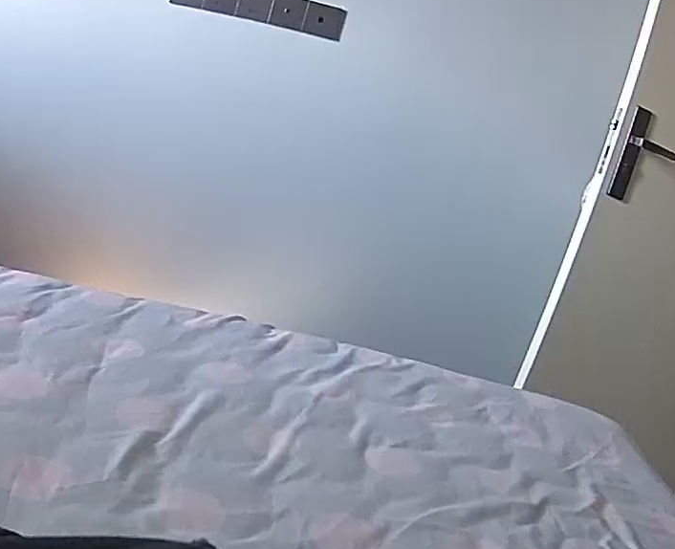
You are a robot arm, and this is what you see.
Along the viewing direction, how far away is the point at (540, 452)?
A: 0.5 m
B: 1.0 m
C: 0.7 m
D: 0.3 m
B
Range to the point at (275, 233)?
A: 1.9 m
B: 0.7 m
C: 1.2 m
A
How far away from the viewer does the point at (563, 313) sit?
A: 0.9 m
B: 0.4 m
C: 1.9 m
C
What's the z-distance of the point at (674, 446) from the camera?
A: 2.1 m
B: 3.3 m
A
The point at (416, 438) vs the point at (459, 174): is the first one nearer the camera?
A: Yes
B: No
A
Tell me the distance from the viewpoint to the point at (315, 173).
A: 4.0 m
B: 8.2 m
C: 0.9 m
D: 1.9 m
D
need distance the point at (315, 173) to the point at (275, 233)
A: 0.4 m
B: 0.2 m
B
